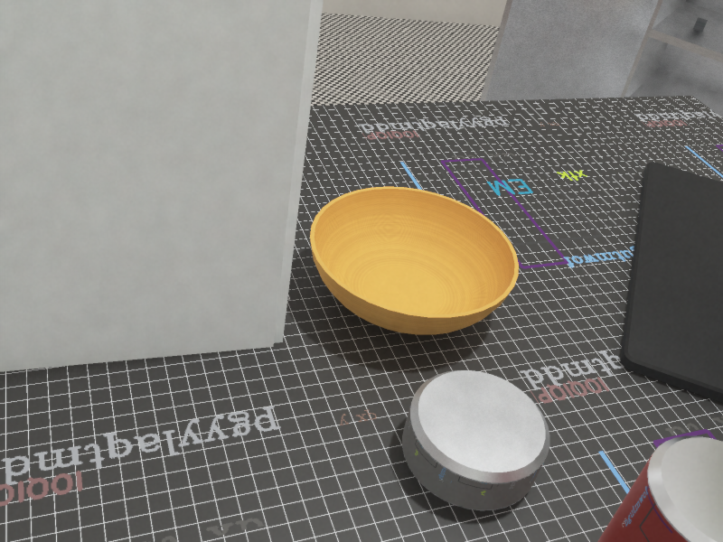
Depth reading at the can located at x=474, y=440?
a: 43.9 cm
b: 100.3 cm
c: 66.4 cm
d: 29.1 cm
a
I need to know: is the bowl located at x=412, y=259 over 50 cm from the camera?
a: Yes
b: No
a
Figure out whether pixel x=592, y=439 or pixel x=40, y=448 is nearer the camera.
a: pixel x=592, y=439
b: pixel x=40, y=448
b
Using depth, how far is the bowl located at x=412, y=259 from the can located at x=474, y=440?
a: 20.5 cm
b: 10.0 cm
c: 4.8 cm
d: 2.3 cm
a
